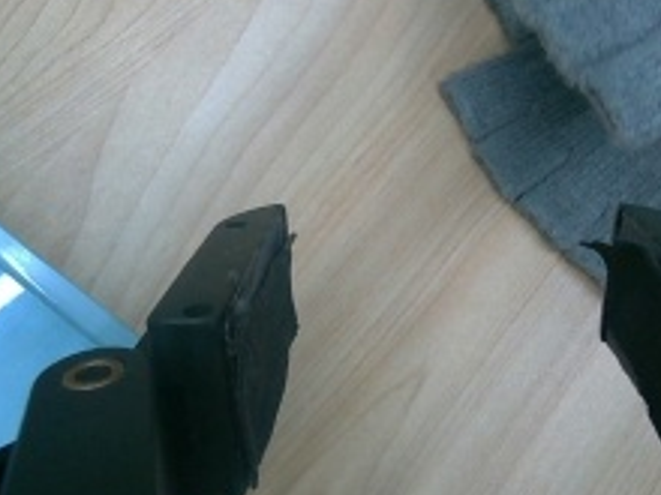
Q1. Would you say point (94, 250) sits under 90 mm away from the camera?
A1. No

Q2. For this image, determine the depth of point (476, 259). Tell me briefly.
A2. About 214 mm from the camera.

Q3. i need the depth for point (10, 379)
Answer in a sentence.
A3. It's about 200 mm away.

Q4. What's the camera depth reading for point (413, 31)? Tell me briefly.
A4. Around 234 mm.

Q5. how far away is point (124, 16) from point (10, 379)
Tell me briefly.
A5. Estimated: 123 mm.

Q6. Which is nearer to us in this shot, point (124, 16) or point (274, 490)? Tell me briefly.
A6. Point (274, 490), by the look of it.

